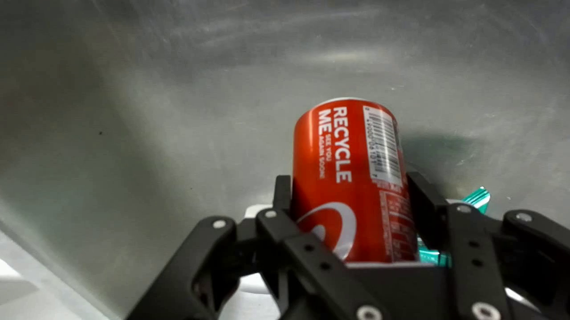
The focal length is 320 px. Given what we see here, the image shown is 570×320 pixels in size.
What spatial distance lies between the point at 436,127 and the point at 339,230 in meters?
0.149

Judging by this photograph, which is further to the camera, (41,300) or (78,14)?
(41,300)

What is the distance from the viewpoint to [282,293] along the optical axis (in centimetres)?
10.6

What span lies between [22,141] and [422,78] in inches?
8.68

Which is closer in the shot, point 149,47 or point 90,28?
point 90,28

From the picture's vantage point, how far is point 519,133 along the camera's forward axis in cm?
23.2

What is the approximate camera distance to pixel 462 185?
27.6 centimetres

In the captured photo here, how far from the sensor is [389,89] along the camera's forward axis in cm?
21.8

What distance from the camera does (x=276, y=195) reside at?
0.143 m

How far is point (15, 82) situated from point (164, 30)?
83 mm

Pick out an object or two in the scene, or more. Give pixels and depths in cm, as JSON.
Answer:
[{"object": "red can", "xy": [329, 178], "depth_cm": 13.9}]

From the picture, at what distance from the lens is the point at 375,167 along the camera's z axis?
0.139 meters

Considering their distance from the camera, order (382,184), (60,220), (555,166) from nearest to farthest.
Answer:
(382,184)
(60,220)
(555,166)

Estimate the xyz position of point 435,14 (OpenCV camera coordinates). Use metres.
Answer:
(0.083, -0.080, 0.182)

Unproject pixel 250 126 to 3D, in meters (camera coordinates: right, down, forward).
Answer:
(-0.029, -0.022, 0.247)

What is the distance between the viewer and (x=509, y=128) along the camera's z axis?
230 millimetres

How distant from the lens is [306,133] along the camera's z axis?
159mm

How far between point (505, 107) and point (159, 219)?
264 millimetres
